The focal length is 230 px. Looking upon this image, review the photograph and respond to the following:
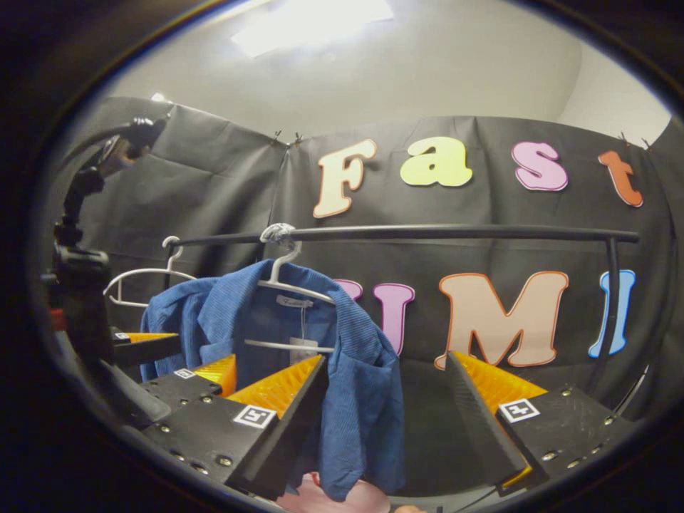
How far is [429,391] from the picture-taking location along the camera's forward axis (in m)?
0.504

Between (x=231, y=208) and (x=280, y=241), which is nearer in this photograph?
(x=280, y=241)

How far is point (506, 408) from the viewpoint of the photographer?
5.0cm

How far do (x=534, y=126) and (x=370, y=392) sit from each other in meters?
1.153

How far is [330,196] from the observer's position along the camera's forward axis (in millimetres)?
848

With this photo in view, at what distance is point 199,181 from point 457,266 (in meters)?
0.984

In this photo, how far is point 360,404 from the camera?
27.3cm

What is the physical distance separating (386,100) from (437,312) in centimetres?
116.0

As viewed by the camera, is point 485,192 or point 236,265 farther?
point 236,265

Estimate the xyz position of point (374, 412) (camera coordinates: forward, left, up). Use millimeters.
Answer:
(278, -37, -279)

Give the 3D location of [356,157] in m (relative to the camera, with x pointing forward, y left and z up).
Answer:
(0.860, -0.045, 0.467)

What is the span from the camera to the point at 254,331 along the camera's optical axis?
0.287 meters

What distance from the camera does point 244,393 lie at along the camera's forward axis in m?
0.086

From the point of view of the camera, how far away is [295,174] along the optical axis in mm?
1015

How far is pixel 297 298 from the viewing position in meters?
0.329

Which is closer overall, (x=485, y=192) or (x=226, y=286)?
(x=226, y=286)

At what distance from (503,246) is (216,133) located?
1.257 metres

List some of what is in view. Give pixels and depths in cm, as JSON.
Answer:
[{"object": "jacket", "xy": [360, 385], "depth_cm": 28.2}]
